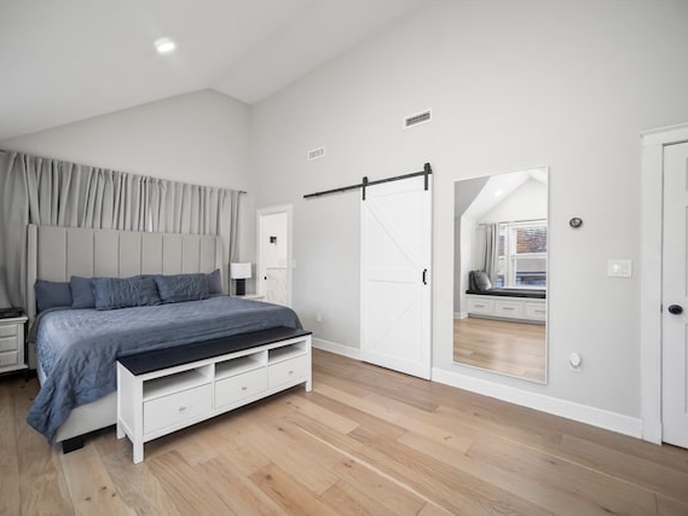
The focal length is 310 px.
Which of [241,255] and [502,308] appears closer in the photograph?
[502,308]

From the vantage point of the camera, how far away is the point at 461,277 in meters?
3.05

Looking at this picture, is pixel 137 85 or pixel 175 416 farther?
pixel 137 85

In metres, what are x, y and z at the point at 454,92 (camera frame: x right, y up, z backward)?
(1.06, 1.61, -3.07)

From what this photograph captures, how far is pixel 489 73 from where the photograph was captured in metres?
2.87

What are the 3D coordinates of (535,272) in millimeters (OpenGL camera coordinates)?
(1619, -123, -2708)

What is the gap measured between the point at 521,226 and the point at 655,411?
5.05ft

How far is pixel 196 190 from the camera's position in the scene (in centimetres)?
464

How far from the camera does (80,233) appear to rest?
3.52 metres

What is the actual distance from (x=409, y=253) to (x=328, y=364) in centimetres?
161

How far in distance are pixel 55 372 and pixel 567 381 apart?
11.8 ft

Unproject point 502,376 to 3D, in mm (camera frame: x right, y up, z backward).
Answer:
(1390, -1044, -2797)

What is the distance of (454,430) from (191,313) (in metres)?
2.43

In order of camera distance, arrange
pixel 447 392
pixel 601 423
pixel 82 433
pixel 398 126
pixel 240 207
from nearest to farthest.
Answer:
pixel 82 433
pixel 601 423
pixel 447 392
pixel 398 126
pixel 240 207

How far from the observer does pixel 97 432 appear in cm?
215

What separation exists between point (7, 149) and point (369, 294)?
165 inches

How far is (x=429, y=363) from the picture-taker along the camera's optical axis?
10.5 feet

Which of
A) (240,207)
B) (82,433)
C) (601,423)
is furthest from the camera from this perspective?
(240,207)

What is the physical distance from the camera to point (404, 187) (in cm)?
340

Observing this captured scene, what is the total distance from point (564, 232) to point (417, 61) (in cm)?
226

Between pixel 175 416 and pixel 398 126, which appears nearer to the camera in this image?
pixel 175 416

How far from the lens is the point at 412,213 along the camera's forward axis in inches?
131

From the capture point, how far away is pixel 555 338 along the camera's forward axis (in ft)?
8.41
